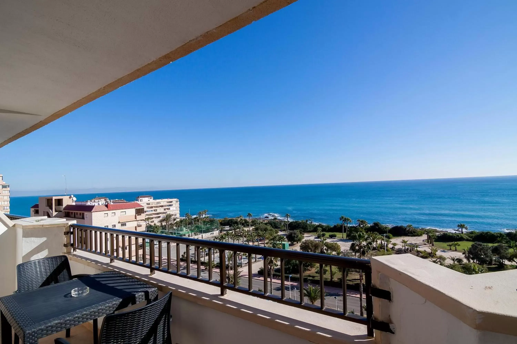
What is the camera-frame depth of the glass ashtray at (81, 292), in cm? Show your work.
Opposite edges: (70, 293), (89, 290)
Actual span across the line of sight ≈ 14.7 cm
Span in pixels = √((89 − 70)² + (293 − 290)²) = 19 px
Focal length ≈ 230 px
Distance from the camera = focal length × actual span ÷ span in pixels = 230 × 14.7 ÷ 19 = 177.9 cm
